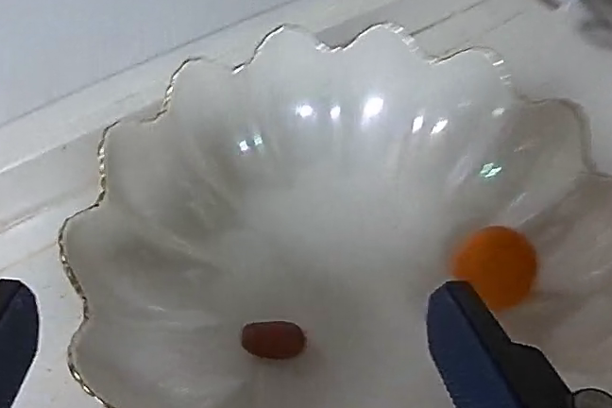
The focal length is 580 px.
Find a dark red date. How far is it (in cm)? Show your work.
Location: (272, 340)
Edge pixels: (241, 340), (306, 340)
Apparent size = 306 - 241 = 65 px
Physical size ≈ 3.1 cm
Depth = focal length × physical size / apparent size = 580 × 3.1 / 65 = 27.7 cm
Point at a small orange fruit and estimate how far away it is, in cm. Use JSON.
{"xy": [500, 263], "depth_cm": 26.3}
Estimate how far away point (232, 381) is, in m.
0.261
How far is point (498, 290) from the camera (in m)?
0.263
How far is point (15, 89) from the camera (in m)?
0.308
